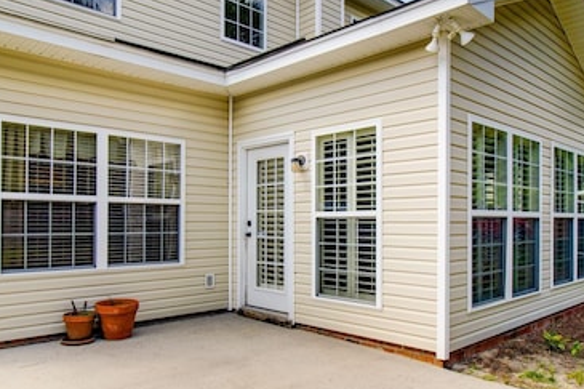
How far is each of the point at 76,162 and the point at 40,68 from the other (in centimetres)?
98

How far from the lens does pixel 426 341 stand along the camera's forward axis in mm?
4076

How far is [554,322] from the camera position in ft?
19.6

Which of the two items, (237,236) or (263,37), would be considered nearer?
(237,236)

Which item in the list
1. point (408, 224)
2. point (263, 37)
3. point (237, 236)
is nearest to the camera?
point (408, 224)

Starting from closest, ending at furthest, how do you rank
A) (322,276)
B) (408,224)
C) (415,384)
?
(415,384), (408,224), (322,276)

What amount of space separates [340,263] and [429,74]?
2045mm

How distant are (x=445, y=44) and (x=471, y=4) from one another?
17.9 inches

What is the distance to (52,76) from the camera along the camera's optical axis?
16.2 ft

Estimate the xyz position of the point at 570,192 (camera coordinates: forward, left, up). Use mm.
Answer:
(6602, -3909, 7)

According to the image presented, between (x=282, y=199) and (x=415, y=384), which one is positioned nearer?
(x=415, y=384)

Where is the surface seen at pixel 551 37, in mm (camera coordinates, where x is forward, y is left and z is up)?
(6109, -3284, 1965)

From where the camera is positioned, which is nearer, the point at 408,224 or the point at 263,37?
the point at 408,224

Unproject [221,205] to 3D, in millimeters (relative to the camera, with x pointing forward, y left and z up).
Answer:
(6199, 926, -162)

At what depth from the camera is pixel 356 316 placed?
4.67 metres

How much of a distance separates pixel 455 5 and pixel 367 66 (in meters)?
1.15

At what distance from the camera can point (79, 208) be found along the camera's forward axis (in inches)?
198

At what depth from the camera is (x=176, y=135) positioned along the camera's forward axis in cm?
584

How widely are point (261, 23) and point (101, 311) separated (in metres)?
5.12

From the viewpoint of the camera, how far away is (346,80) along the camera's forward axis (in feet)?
16.2

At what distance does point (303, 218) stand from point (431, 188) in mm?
1607

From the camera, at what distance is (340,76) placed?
197 inches

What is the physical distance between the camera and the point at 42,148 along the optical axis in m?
4.84
